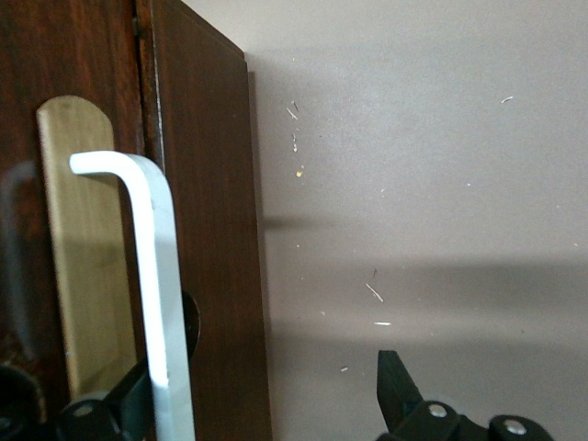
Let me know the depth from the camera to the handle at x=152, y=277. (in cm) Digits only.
12
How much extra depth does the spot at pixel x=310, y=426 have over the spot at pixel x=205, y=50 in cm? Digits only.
8
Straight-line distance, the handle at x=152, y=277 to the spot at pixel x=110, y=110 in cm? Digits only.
7
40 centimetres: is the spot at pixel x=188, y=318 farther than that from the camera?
No
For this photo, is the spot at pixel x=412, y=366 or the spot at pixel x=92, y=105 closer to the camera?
spot at pixel x=92, y=105
